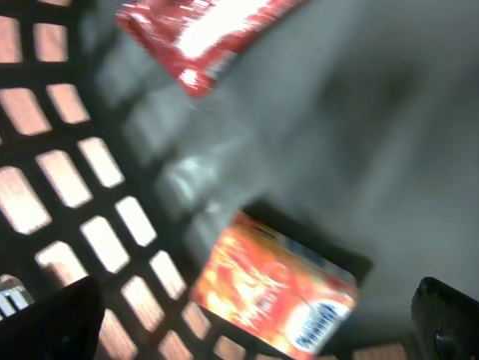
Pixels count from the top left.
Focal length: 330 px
Operator: Does the ray from the fingers go within 1.2 in of the glossy orange-red packet? Return a boolean.
Robot: false
Operator: Say the depth of the glossy orange-red packet. Round it. Use a full sentence.
Robot: The glossy orange-red packet sits 6 in from the camera.
